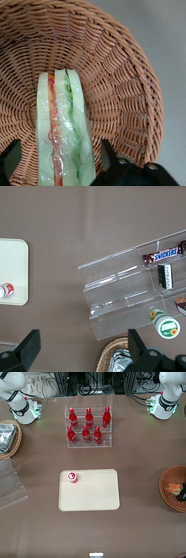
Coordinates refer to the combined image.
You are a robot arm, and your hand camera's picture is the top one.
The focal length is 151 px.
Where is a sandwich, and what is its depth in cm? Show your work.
Pixel: (62, 132)
Endpoints: (36, 129), (89, 126)
Size in pixels = √((89 - 36)² + (129 - 126)²) = 53 px
Real size ≈ 5.5 cm
Depth = focal length × real size / size in pixels = 151 × 5.5 / 53 = 15.7 cm
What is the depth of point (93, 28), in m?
0.170
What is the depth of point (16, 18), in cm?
17.6
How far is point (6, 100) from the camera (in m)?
0.219
